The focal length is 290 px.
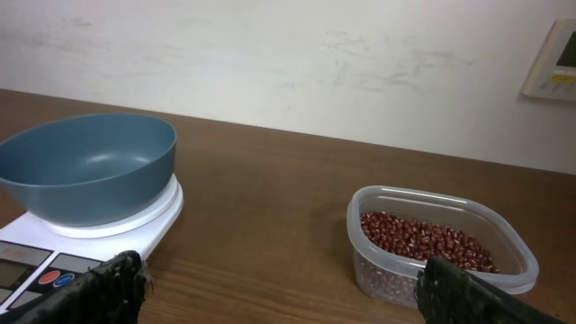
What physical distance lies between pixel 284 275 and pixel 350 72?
405mm

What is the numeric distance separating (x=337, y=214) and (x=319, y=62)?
0.307 meters

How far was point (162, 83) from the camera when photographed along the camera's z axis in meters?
0.638

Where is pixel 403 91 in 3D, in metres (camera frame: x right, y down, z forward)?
(0.227, -0.134, 0.558)

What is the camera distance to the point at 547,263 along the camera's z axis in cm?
35.5

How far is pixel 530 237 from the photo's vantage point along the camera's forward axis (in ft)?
1.298

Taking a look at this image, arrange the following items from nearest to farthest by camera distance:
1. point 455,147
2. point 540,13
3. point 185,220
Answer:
point 185,220
point 540,13
point 455,147

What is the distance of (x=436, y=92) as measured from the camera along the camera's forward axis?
548 mm

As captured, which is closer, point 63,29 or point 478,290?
point 478,290

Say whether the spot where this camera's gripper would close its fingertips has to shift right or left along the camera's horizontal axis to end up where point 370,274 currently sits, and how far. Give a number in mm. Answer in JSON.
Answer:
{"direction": "right", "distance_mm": 80}

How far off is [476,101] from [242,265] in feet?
1.690

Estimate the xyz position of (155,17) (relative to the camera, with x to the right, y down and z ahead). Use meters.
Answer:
(-0.259, -0.286, 0.576)

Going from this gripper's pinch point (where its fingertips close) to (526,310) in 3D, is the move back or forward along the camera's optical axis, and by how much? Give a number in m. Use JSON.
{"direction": "back", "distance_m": 0.034}

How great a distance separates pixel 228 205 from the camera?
399 millimetres

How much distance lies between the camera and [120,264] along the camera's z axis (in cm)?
8.2

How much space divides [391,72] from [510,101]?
22.2cm

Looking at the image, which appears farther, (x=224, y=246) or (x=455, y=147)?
(x=455, y=147)

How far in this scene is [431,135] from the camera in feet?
1.931

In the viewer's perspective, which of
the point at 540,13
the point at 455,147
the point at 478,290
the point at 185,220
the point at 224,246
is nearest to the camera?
the point at 478,290

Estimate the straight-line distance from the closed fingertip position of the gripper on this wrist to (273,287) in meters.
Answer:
0.218

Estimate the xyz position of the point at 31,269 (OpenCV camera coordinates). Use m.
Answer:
(-0.232, 0.099, 0.264)

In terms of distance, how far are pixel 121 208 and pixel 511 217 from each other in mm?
520

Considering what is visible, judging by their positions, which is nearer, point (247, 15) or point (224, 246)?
point (224, 246)

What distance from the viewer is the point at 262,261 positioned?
32.1 cm

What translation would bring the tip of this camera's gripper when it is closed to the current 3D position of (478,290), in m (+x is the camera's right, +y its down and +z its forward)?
(0.046, -0.004, -0.026)

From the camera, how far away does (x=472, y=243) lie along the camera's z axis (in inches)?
12.12

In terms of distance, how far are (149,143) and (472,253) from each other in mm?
399
